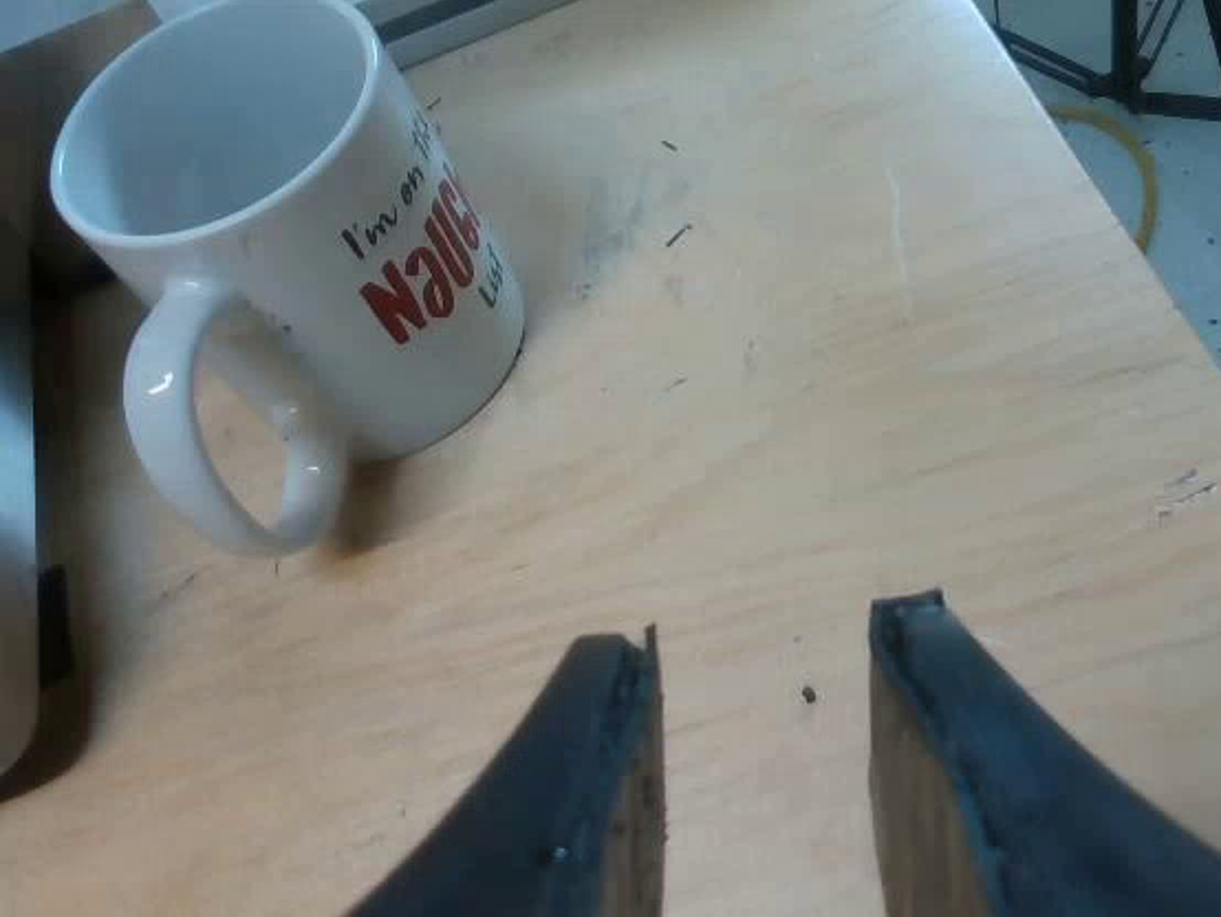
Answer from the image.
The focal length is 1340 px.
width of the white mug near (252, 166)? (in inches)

3.5

